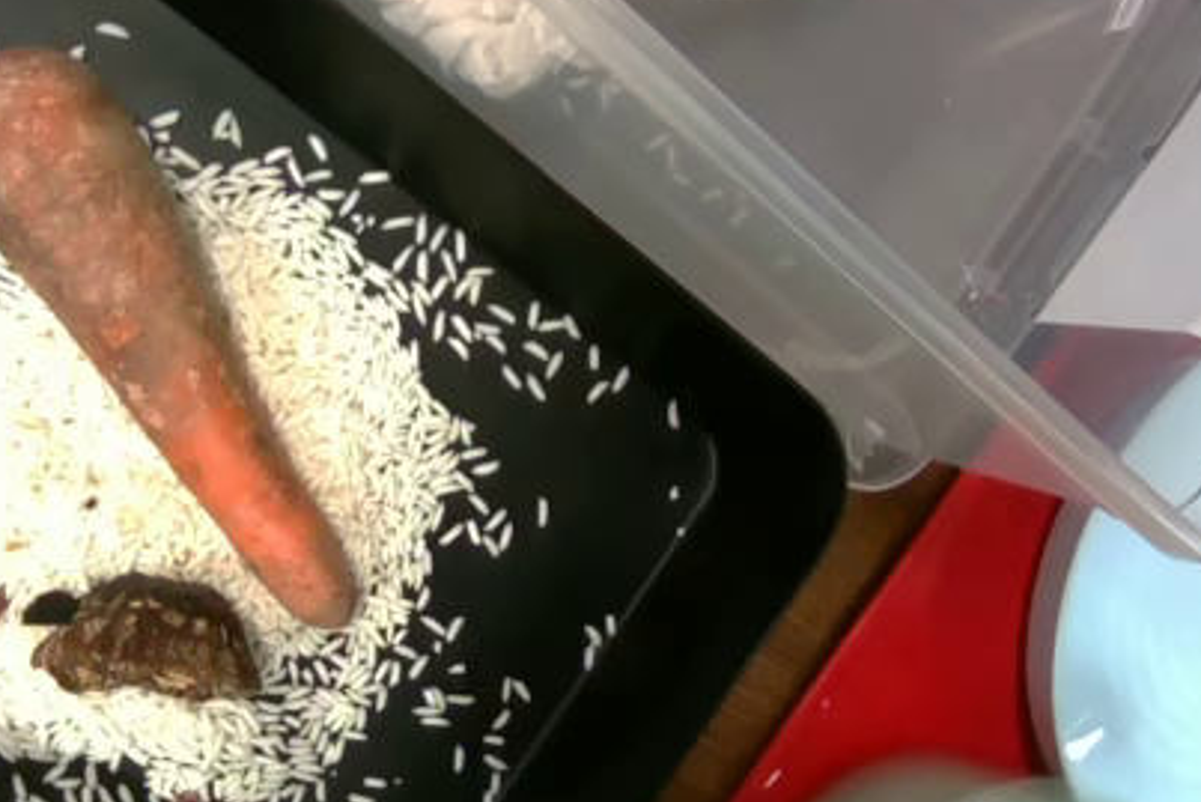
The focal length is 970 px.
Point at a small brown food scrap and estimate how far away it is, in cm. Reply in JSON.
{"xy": [156, 633], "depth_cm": 19.7}
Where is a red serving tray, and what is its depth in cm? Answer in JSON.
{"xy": [916, 693], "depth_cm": 27.0}
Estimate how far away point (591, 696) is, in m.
0.24
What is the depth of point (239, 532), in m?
0.20
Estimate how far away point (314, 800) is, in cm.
23.4
